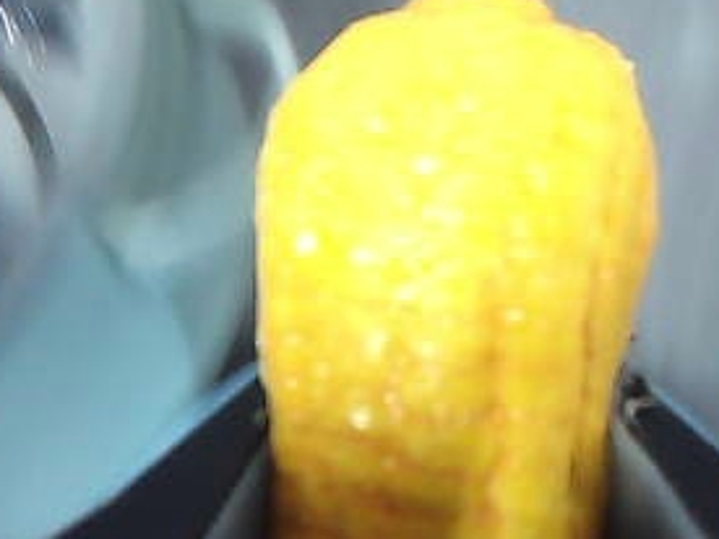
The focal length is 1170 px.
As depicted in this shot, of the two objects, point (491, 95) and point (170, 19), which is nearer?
point (491, 95)

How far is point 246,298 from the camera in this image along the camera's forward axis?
0.35 metres

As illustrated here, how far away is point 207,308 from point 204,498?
0.719 ft

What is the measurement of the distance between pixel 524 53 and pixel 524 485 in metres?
0.04

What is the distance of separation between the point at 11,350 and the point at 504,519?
16.9 cm

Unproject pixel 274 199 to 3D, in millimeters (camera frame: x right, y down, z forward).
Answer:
(-8, -7, 110)

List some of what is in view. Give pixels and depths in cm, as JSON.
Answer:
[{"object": "yellow-orange cob", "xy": [454, 360], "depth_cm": 9.9}]

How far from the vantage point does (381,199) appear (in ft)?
0.33

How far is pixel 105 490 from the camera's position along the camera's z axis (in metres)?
0.32

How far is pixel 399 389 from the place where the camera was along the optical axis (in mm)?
100

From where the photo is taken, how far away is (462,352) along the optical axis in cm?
9.9

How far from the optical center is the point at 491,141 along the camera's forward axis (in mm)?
103

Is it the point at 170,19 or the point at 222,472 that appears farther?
the point at 170,19

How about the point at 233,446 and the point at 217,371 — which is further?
the point at 217,371

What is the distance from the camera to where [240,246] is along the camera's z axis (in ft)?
1.06

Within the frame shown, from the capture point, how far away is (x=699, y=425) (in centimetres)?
34.3

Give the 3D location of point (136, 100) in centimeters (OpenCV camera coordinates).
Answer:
(-4.9, -3.7, 25.9)

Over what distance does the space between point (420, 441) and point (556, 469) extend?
0.01 metres
